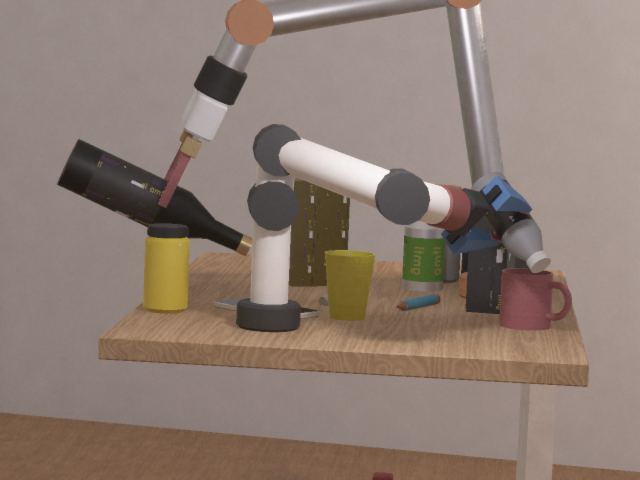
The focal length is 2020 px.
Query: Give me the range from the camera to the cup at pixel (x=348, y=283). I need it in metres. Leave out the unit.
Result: 2.80
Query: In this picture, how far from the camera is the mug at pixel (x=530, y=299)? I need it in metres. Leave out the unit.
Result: 2.79
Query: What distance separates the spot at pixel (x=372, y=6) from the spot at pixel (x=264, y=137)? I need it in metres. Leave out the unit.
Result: 0.42
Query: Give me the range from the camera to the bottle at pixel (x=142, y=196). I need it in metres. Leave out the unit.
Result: 2.98
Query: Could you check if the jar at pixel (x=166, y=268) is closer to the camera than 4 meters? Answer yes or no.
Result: Yes
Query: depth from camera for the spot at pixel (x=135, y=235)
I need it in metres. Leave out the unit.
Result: 6.43
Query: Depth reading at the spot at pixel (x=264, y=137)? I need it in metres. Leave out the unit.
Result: 2.65
